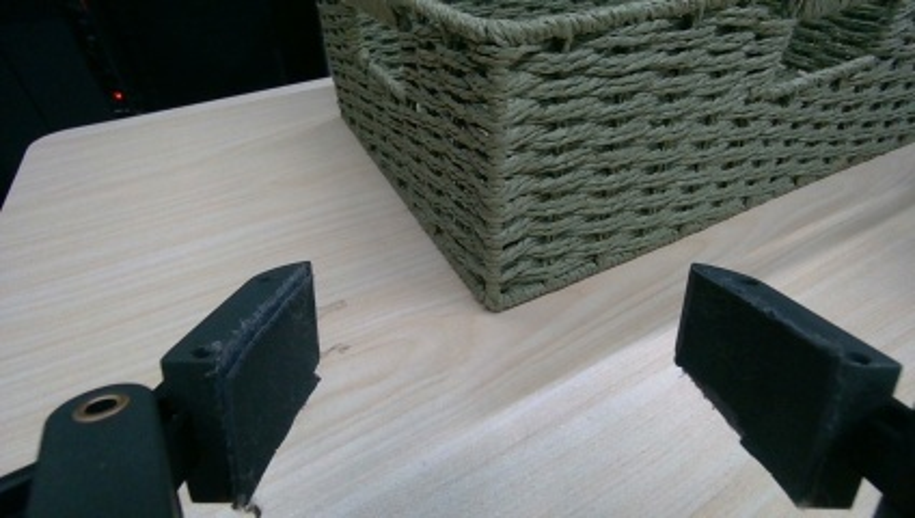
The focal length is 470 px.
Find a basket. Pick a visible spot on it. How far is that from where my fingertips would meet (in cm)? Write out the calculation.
Where the fingertips would meet: at (497, 290), depth: about 11.4 cm
Basket: at (605, 141), depth: about 19.3 cm
Forward = object depth - fingertip depth = 19.3 - 11.4 = 7.9 cm
Right of the fingertips: about 5.1 cm
Down from the fingertips: about -5.6 cm
Distance = sqrt(forward^2 + right^2 + down^2) = sqrt(7.9^2 + 5.1^2 + (-5.6)^2) = 10.9 cm
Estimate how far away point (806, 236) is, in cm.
25.4
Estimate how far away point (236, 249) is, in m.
0.267
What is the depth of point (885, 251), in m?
0.242
